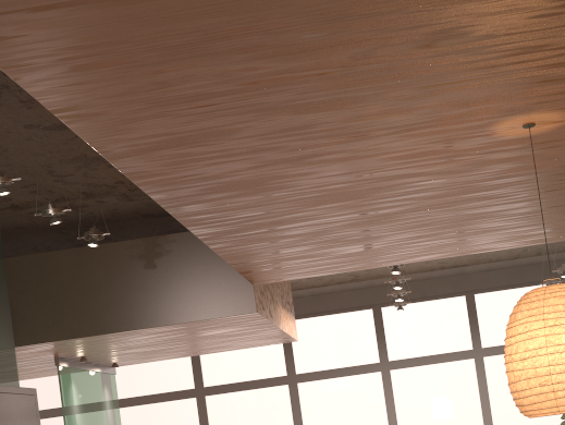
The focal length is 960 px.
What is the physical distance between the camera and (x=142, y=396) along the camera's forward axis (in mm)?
10530

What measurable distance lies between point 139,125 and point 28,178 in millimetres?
2643

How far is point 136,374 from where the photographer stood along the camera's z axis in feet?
34.8

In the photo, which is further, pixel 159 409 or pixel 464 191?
pixel 159 409

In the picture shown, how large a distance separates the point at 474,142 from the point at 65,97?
154cm

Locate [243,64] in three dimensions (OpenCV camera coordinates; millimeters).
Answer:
(-98, -379, 2657)

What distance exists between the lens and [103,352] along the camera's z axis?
715 centimetres

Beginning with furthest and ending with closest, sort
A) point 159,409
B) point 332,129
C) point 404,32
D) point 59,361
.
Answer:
point 159,409 > point 59,361 > point 332,129 > point 404,32

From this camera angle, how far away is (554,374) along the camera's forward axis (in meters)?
3.07

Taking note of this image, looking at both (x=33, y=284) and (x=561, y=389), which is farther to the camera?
(x=33, y=284)

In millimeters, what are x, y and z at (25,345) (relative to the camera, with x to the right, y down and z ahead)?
(-1630, 853, 6251)

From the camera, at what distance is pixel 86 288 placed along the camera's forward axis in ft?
20.6

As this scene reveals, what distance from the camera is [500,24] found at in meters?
2.58

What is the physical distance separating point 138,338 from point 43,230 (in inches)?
37.0

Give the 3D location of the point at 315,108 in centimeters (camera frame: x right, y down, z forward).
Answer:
(10, -31, 305)

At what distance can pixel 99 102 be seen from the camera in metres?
2.81

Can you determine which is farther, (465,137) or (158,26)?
(465,137)

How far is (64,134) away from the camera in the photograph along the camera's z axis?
16.0 feet

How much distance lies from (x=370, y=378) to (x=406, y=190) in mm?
6354

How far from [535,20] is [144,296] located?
408cm

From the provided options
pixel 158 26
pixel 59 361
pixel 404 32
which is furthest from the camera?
pixel 59 361

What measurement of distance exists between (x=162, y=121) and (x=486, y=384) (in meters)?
7.76

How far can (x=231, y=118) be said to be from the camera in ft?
10.0
